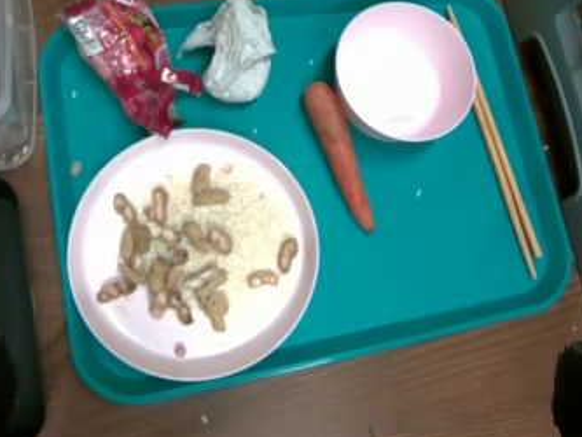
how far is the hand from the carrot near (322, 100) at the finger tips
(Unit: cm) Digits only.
37.6
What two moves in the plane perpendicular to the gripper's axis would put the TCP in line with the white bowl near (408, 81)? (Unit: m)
right by 0.104, down by 0.082
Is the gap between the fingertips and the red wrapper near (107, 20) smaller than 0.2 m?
no
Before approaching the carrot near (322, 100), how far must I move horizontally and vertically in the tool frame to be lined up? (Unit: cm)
right by 2.8, down by 8.6
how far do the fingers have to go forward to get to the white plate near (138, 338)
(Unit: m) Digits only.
0.249
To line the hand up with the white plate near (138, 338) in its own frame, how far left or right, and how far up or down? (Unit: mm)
left by 110, down by 230
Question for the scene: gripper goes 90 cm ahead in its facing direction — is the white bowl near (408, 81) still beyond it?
no
